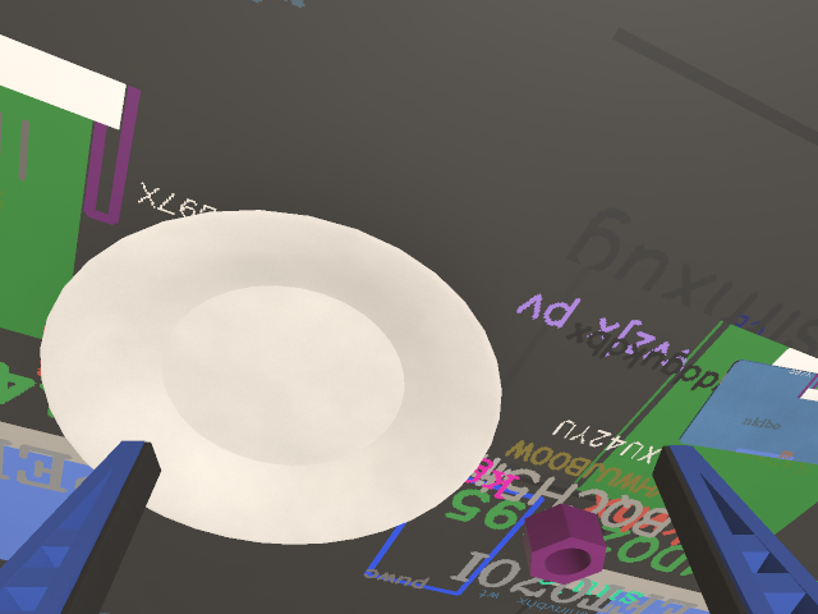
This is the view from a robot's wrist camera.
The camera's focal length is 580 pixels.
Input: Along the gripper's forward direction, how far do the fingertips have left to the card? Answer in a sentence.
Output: It's 121 millimetres.
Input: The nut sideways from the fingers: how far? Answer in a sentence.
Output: My estimate is 77 millimetres to the right.
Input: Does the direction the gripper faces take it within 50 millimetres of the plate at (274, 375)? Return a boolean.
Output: False
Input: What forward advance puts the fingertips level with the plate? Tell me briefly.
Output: 111 millimetres.
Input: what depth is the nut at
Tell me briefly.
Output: Estimated at 297 millimetres.
